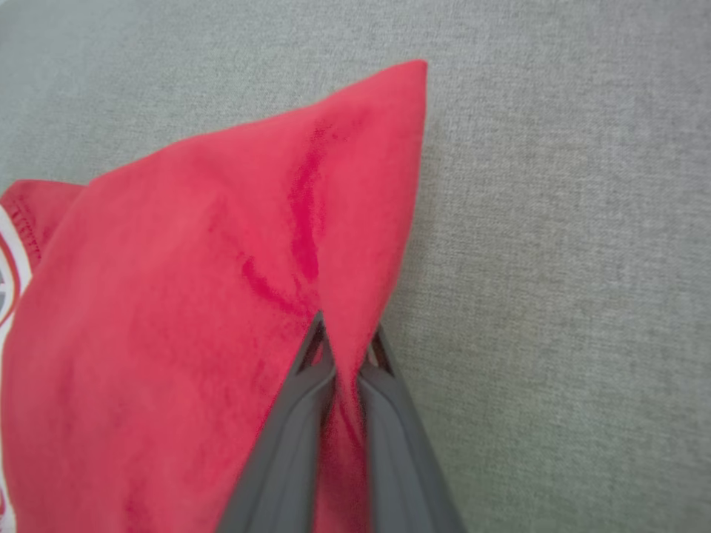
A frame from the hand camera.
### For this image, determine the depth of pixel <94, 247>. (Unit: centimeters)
approx. 13.3 cm

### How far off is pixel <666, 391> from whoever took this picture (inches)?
approx. 4.1 in

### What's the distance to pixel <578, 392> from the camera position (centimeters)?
approx. 11.0 cm

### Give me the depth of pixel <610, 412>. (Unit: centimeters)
approx. 10.7 cm

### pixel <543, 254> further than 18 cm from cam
no

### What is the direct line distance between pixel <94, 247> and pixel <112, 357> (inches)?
approx. 1.7 in

